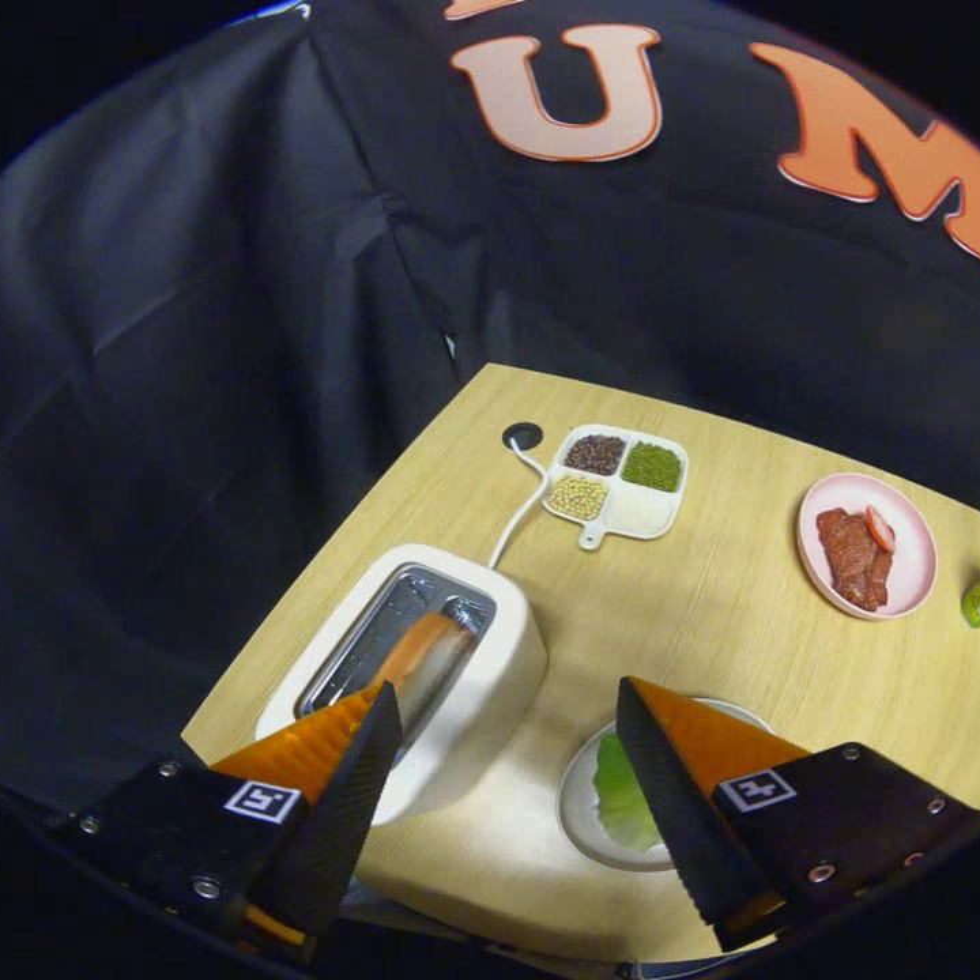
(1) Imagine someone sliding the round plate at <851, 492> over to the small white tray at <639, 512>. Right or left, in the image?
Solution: left
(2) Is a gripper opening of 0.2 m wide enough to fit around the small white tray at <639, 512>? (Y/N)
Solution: Y.
